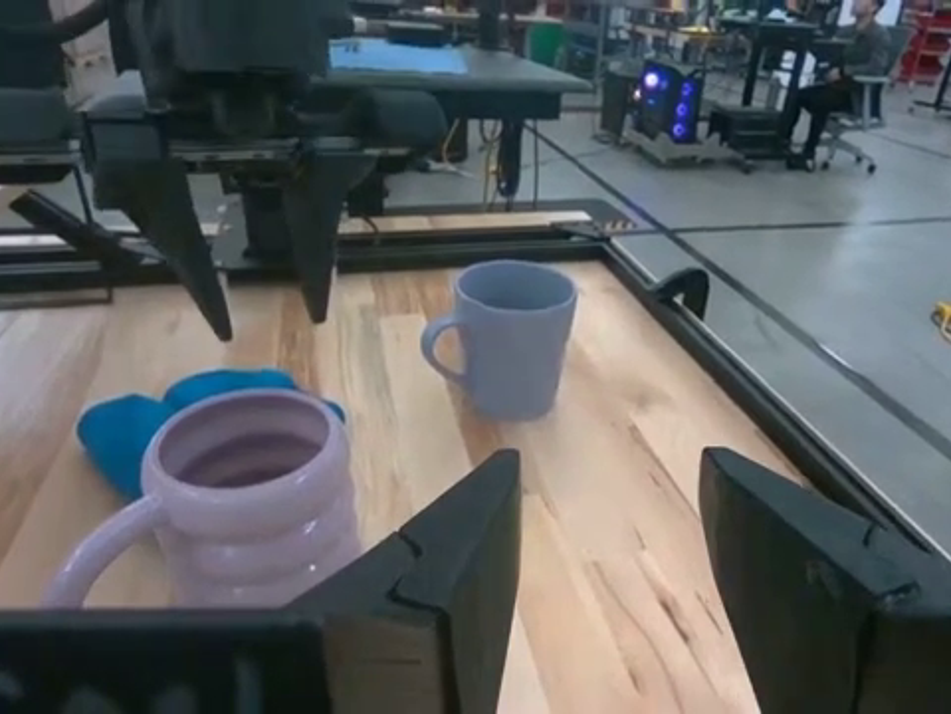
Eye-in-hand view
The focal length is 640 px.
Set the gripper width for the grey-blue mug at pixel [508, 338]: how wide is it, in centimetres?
about 9.8 cm
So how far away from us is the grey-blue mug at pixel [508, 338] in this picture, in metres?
about 0.442 m
